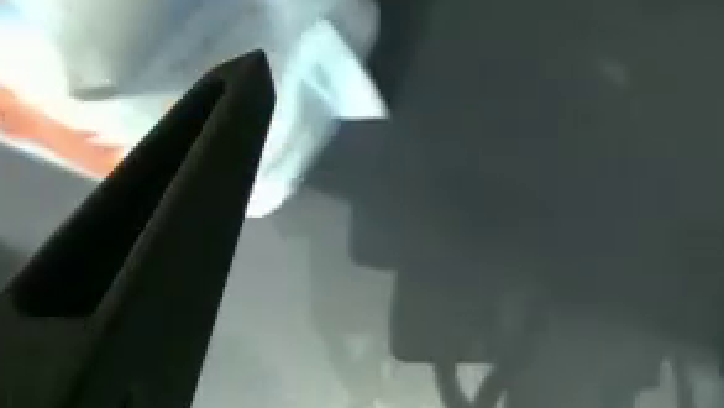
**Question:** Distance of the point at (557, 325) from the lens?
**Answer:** 8.7 in

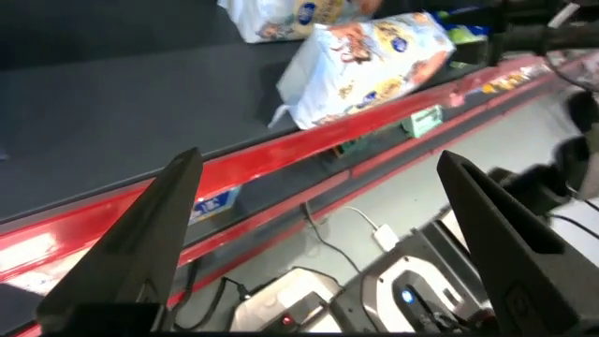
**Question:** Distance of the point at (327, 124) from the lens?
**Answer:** 15.9 in

